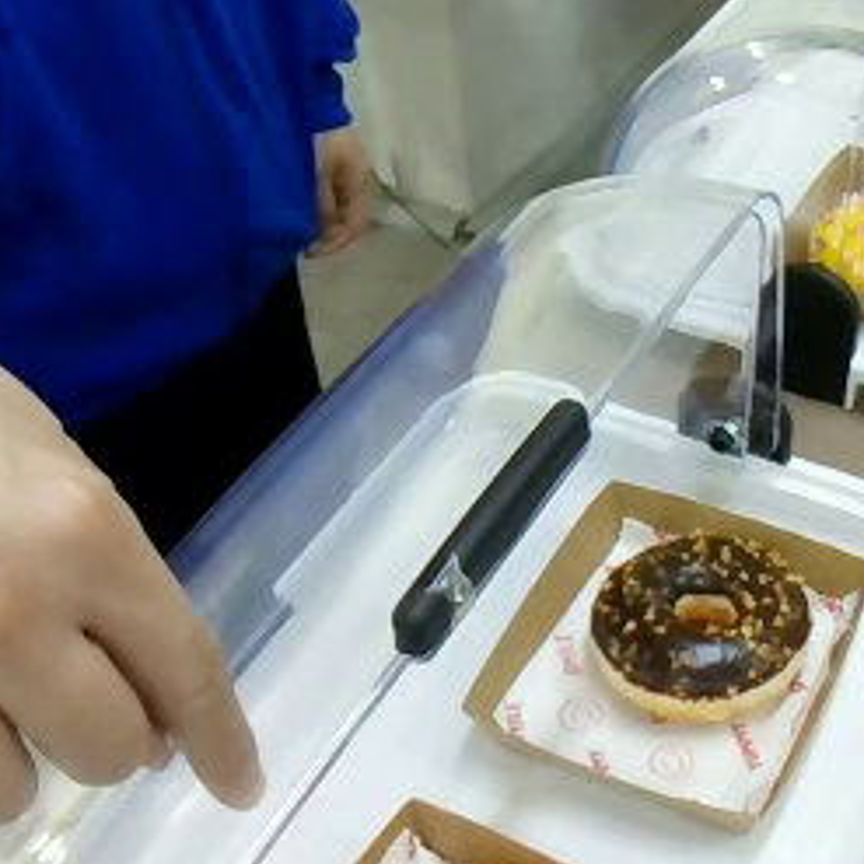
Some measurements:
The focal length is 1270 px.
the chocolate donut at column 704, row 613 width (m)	0.09
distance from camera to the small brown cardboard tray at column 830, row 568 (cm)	56
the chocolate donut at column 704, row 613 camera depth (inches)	21
